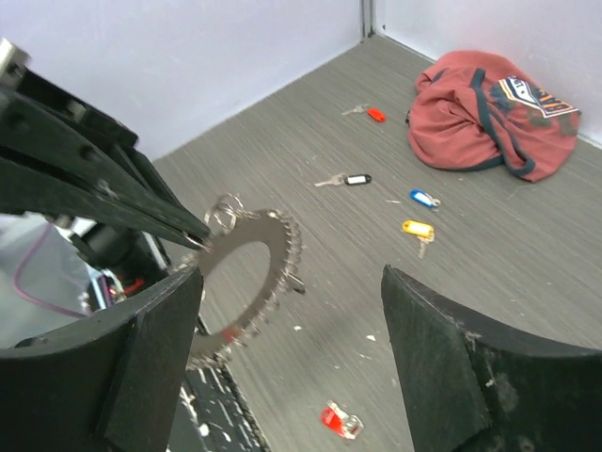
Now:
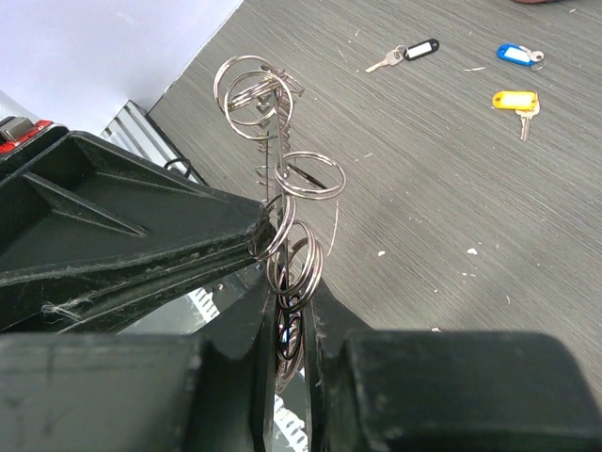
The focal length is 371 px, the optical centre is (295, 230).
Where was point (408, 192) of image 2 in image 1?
[329, 282]
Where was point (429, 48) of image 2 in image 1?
[364, 180]
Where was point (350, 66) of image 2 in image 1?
[303, 179]
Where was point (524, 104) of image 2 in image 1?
[424, 233]
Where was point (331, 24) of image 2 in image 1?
[296, 147]
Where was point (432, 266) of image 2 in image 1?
[337, 346]
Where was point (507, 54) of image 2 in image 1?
[416, 196]
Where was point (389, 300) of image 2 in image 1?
[296, 370]
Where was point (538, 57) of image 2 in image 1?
[436, 203]
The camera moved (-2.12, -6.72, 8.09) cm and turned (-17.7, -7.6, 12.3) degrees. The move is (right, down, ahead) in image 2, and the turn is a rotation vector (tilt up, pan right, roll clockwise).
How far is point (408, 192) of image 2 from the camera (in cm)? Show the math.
Same point in image 1: (329, 282)
Lens distortion: small
Without the rotation = (329, 282) rotated by (17.7, 7.6, -12.3) degrees = (378, 153)
Disparity in y = 153 - 192 = -39 px
Pixels from centre = 153 - 230 = -77 px
Depth = (focal length × move down - pixels from centre × move ahead) / disparity = (371 × (-6.72) - (-77) × 8.09) / (-39) = (-2493.12 - (-622.93)) / (-39) = -1870.19 / (-39) = 48.0 cm
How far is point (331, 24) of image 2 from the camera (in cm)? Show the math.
Same point in image 1: (296, 147)
Lens distortion: small
Without the rotation = (296, 147) rotated by (17.7, 7.6, -12.3) degrees = (315, 9)
Disparity in x = 315 - 331 = -16 px
Pixels from centre = 315 - 295 = 20 px
Depth = (focal length × move right - pixels from centre × move ahead) / disparity = (371 × (-2.12) - 20 × 8.09) / (-16) = (-786.52 - 161.8) / (-16) = -948.32 / (-16) = 59.3 cm
